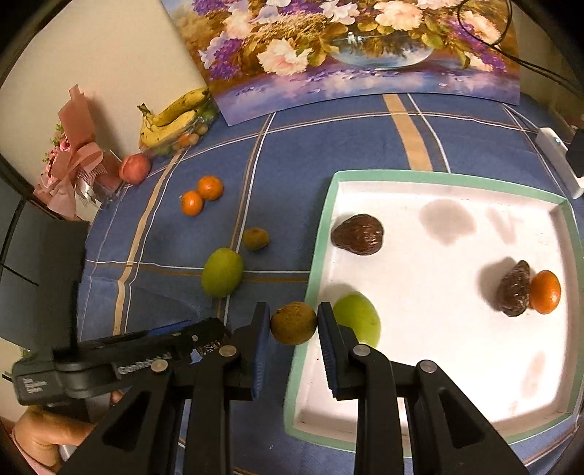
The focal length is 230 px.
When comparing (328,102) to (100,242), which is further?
(100,242)

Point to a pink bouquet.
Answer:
(73, 161)

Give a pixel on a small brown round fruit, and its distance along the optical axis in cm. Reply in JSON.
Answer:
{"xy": [293, 322], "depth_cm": 11.3}

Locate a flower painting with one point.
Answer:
(347, 48)

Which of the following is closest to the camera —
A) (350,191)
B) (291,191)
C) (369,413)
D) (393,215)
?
(369,413)

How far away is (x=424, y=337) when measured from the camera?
0.142 meters

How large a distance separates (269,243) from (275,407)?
16.0 centimetres

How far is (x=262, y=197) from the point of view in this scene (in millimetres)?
259

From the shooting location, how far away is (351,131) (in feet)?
0.835

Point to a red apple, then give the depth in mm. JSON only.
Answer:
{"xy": [135, 169], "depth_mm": 405}

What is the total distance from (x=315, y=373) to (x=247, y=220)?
6.99 inches

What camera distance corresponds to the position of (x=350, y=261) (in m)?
0.190

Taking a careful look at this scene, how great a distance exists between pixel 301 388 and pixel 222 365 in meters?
0.113

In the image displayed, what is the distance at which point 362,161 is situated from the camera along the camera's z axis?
22.6 cm

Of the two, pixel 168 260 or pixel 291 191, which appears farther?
pixel 168 260

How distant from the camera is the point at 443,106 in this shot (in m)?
0.226

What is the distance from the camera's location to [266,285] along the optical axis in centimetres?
21.2

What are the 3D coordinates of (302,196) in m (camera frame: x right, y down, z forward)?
(0.013, -0.059, 0.238)

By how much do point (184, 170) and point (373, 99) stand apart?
34.9cm

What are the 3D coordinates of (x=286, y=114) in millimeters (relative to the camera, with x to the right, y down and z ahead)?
(-7, -228, 328)

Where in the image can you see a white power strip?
[557, 161]

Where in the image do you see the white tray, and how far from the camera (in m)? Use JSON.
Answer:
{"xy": [438, 179], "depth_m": 0.168}

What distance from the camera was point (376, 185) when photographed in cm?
19.9
